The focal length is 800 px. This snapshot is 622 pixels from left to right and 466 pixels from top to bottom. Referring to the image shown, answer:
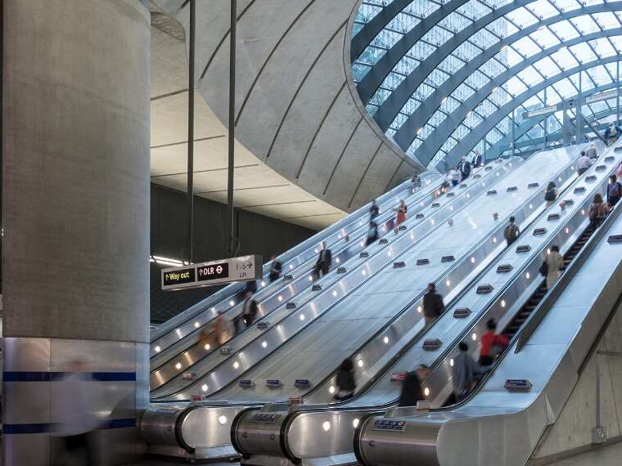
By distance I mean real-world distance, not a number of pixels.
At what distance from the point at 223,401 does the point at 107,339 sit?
11.6ft

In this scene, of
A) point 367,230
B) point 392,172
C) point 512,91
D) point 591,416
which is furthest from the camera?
point 512,91

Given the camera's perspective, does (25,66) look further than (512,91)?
No

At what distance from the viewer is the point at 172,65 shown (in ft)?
54.8

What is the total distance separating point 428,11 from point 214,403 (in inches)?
1207

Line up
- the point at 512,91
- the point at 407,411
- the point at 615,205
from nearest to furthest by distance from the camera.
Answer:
1. the point at 407,411
2. the point at 615,205
3. the point at 512,91

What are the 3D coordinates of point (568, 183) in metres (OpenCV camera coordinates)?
(8.73, -1.68, 26.69)

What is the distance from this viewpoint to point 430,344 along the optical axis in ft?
46.4

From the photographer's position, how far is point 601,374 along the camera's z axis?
1349 centimetres

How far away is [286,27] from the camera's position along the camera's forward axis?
24.2 m

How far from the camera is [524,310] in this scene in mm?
15657

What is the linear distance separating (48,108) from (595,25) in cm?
3971

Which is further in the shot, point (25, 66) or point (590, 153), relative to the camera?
point (590, 153)

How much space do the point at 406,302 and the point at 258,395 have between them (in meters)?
4.35

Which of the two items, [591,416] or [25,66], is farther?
[591,416]

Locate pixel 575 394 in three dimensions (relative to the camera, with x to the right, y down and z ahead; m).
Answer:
(4.11, 2.51, 12.19)

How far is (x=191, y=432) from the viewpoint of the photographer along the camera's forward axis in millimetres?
11015

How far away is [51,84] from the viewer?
34.8 ft

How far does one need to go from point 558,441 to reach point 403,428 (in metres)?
3.57

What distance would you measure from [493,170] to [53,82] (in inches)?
934

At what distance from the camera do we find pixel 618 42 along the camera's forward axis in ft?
149

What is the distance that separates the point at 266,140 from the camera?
87.1 feet

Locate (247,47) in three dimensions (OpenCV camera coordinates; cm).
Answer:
(-183, -539, 2345)
